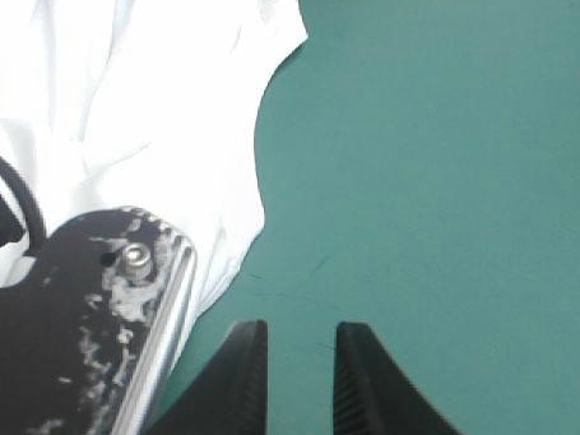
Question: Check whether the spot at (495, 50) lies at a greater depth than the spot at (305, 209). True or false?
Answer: True.

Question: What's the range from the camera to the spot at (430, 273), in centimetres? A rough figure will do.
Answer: 36 centimetres.

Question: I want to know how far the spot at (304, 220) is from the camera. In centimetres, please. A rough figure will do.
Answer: 36 centimetres.

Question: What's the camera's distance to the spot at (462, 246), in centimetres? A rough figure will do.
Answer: 37 centimetres.

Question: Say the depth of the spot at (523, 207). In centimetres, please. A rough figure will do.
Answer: 38 centimetres.

